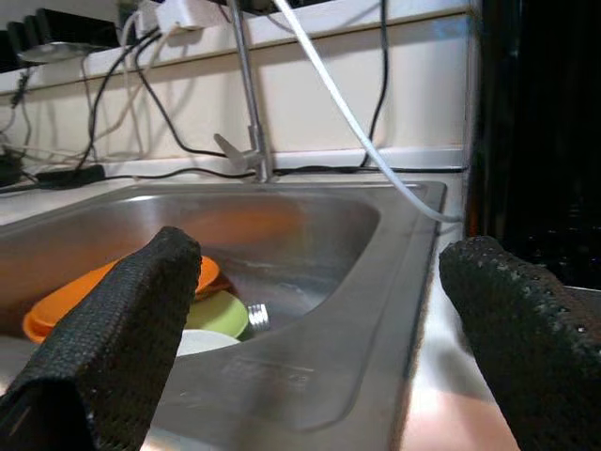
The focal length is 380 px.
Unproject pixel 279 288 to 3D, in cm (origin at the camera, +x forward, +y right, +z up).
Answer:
(56.8, -3.3, -10.3)

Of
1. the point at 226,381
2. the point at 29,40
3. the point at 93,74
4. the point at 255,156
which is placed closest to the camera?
the point at 226,381

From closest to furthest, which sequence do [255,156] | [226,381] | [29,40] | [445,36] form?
1. [226,381]
2. [445,36]
3. [255,156]
4. [29,40]

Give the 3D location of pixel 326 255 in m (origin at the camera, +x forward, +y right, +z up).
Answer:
(0.511, 0.035, -0.046)

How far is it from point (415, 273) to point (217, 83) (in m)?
0.502

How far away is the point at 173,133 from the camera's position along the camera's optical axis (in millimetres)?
678

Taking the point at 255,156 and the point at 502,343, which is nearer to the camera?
the point at 502,343

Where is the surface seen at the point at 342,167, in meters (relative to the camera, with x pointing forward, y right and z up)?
(0.559, 0.062, 0.080)

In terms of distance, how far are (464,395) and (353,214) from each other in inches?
12.66

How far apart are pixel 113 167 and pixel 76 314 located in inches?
31.42

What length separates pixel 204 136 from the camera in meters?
0.667

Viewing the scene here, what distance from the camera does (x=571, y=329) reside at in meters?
0.060

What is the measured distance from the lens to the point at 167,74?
64.8 centimetres

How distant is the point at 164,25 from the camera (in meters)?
0.554

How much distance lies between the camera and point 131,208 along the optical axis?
23.31 inches

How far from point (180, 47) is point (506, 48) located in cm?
57.8

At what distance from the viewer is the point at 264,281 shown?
58.0 centimetres

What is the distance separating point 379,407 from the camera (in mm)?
137

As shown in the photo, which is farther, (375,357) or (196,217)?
(196,217)

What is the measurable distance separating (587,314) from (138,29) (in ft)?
2.344

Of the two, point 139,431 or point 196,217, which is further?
point 196,217

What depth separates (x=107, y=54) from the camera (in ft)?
2.145
